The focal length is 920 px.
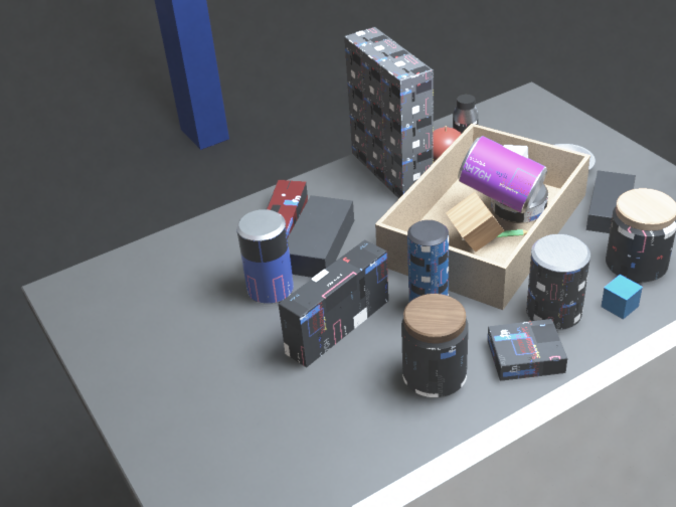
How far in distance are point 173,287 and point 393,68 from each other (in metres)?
0.45

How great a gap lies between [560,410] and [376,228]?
61.5 centimetres

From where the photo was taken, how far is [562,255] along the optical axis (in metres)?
1.17

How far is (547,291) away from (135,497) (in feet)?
1.85

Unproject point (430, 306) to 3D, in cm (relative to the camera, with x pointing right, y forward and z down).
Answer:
(11.1, 111.0, 6.4)

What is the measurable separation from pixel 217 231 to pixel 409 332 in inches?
17.86

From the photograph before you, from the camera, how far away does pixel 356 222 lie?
4.680ft

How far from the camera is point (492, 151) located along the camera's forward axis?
1.31 m

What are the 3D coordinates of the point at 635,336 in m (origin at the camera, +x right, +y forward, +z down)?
(0.388, 1.200, 0.108)

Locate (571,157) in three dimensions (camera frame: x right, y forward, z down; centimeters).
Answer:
(35.8, 140.8, -14.7)

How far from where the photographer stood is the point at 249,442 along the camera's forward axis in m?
1.11

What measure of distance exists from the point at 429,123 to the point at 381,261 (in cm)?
27.5

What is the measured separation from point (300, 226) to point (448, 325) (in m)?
0.36

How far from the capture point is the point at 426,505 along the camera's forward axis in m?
0.68

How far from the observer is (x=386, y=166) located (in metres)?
1.47

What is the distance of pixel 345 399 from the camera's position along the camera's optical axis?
115.0 centimetres

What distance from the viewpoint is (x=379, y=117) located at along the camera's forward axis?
1424 millimetres

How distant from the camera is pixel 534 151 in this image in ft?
4.73
